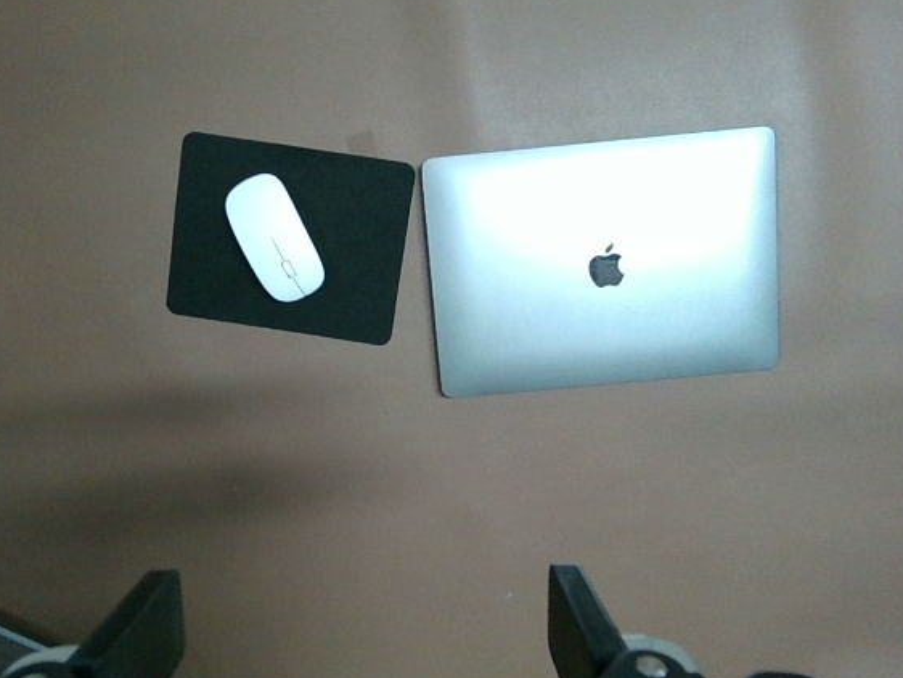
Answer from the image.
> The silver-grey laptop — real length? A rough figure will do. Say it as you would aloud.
Thirty centimetres
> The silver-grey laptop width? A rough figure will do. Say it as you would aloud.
Twenty-one centimetres
